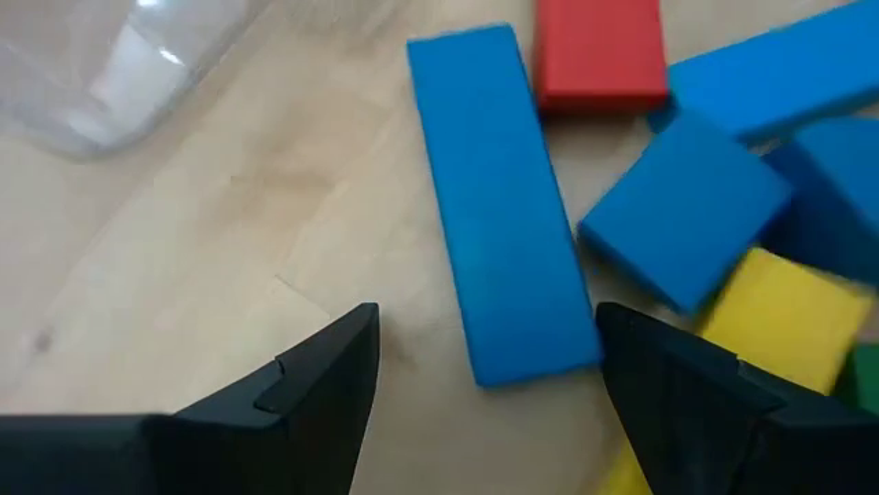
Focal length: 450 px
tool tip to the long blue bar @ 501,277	1.7 cm
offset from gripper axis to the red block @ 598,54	right: 2.8 cm; up: 6.4 cm
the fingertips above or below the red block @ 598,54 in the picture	below
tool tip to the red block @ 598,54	7.3 cm
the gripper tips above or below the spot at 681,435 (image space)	above
